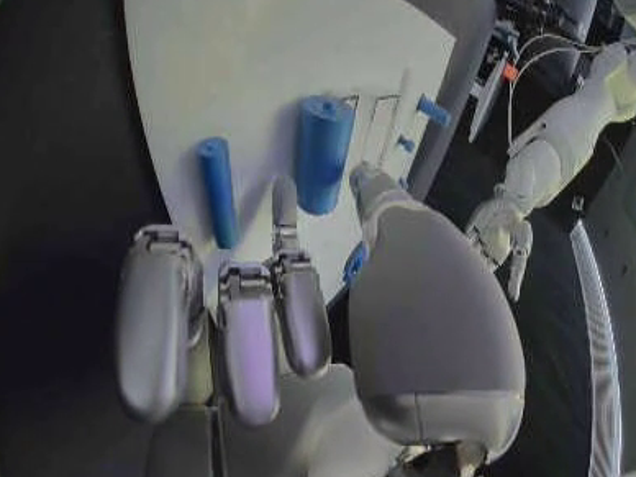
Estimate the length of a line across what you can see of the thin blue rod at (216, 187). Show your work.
Real size ~ 5.0 cm
Edges: (211, 138), (223, 250)
Size in pixels = sqrt((223 - 211)**2 + (250 - 138)**2) = 113 px
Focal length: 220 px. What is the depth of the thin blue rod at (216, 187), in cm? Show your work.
Depth = focal length * real size / size in pixels = 220 * 5.0 / 113 = 9.7 cm
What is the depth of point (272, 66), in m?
0.097
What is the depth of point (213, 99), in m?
0.084
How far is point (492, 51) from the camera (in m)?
1.043
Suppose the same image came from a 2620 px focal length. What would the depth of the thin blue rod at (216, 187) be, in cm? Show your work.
Depth = focal length * real size / size in pixels = 2620 * 5.0 / 113 = 115.9 cm
